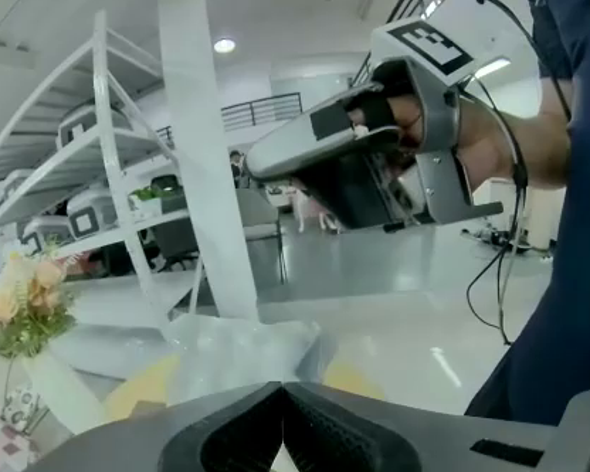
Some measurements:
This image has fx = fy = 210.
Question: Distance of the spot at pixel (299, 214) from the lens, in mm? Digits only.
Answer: 3553

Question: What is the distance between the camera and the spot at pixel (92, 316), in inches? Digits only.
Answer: 35.3

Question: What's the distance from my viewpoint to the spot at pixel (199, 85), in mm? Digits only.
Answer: 1020

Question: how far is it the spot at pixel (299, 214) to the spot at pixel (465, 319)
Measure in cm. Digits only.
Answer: 277.7

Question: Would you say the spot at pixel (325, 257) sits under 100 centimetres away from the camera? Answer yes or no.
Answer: No

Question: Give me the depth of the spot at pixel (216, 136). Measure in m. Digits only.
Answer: 1.156

